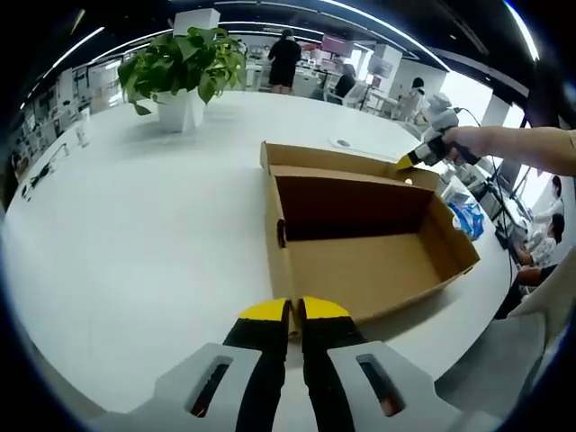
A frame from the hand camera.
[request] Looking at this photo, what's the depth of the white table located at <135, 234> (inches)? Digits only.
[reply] 8.0
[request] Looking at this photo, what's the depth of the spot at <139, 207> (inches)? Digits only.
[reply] 9.3
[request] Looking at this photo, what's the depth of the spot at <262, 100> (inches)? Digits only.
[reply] 28.8
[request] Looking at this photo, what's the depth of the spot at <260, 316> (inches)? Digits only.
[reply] 3.4
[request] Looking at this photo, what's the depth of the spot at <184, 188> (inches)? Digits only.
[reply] 11.2
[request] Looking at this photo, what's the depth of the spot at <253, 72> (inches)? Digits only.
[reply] 96.9
